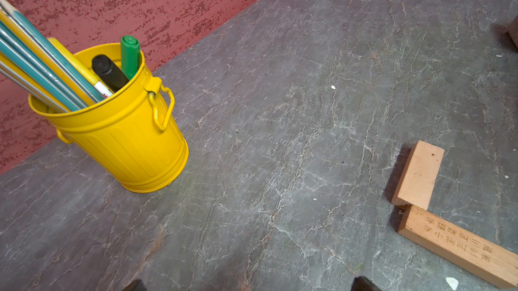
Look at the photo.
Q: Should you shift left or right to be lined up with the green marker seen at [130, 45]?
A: left
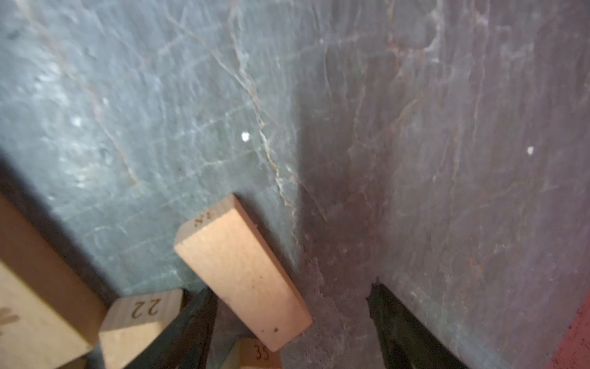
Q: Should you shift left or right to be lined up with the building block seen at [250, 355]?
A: left
